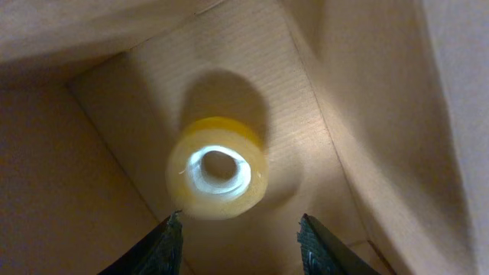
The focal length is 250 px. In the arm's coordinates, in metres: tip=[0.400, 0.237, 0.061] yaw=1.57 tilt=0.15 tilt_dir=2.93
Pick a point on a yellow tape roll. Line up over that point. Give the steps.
Yellow tape roll: at (215, 194)
Going straight down, the gripper lands at: (239, 167)
Error right in the image ≈ -0.015 m
Error up in the image ≈ -0.017 m
Image right, in the arm's axes = (cos(yaw), sin(yaw)) = (cos(1.57), sin(1.57)) = (0.001, 1.000)
Image up, in the arm's axes = (-sin(yaw), cos(yaw)) = (-1.000, 0.001)
Move = error right · image right + error up · image up = -0.015 · (0.001, 1.000) + (-0.017) · (-1.000, 0.001) = (0.017, -0.015) m
Goal = tip + move = (0.400, 0.237) + (0.017, -0.015) = (0.417, 0.222) m
Length of the move = √(0.017² + (-0.015)²) = 0.023 m
Lined up before moving (within 0.02 m)? 0.023 ≥ 0.02, so no
